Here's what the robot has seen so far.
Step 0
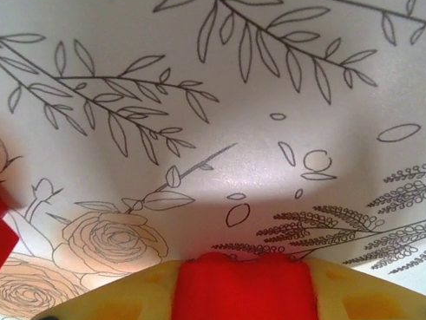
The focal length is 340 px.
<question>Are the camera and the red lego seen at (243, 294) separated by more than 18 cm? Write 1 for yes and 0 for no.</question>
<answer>0</answer>
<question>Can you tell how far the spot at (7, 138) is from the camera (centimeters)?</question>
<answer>Looks like 7.2 cm.</answer>
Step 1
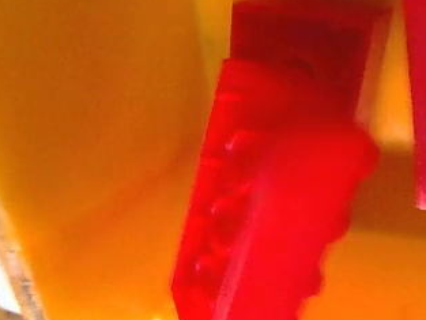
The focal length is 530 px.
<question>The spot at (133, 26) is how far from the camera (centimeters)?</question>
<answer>Its depth is about 12.9 cm.</answer>
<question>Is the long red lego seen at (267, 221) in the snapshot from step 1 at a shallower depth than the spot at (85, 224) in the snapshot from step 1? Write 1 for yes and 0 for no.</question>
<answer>1</answer>
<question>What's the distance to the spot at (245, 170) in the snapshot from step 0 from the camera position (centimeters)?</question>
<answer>7.2 cm or so.</answer>
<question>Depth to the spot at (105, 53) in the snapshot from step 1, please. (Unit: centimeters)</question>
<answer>It's 12.3 cm away.</answer>
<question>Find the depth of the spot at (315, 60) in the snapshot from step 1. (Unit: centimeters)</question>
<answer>Approximately 11.8 cm.</answer>
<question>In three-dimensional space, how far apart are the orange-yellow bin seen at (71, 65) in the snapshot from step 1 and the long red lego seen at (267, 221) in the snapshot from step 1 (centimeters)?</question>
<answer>5.4 cm or so.</answer>
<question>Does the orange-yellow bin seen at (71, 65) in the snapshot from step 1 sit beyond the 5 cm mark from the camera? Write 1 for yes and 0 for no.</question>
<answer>1</answer>
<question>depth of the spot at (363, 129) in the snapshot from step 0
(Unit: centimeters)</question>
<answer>Depth: 6.4 cm.</answer>
